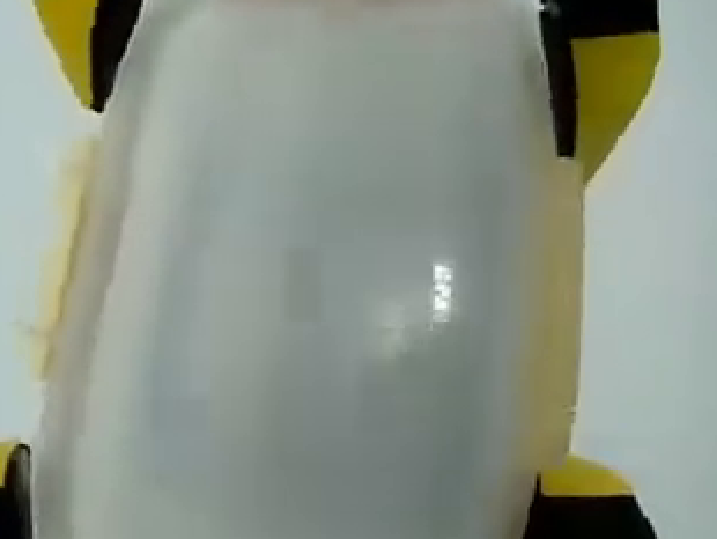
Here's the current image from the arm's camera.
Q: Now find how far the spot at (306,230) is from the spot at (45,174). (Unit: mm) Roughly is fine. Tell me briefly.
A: About 144 mm, straight-line.
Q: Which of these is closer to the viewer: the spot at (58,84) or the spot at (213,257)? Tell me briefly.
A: The spot at (213,257), I think.
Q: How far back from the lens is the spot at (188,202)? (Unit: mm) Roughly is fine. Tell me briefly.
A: It's 147 mm away.
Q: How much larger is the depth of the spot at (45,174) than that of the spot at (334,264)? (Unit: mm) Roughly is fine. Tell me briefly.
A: Something like 53 mm.
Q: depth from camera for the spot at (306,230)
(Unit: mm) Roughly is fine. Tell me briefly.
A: It's 143 mm away.
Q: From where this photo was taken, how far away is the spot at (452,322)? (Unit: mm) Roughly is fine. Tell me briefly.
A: The depth is 134 mm.
